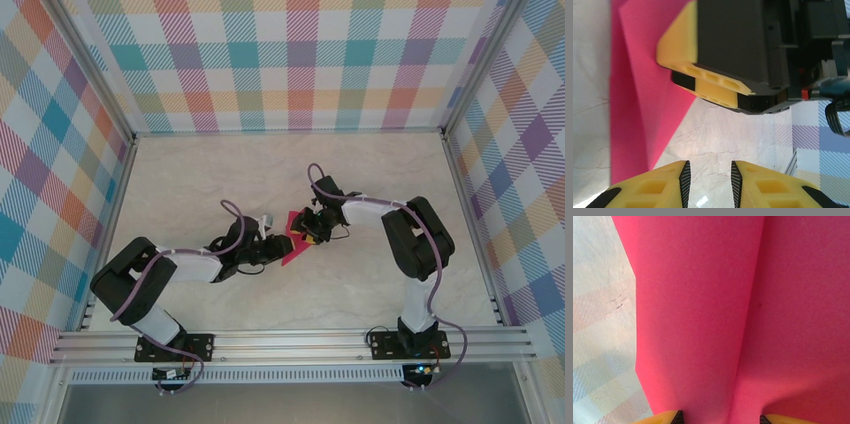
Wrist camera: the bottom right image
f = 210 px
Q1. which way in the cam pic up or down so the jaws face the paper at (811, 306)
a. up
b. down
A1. a

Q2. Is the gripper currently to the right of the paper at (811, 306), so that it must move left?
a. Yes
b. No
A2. b

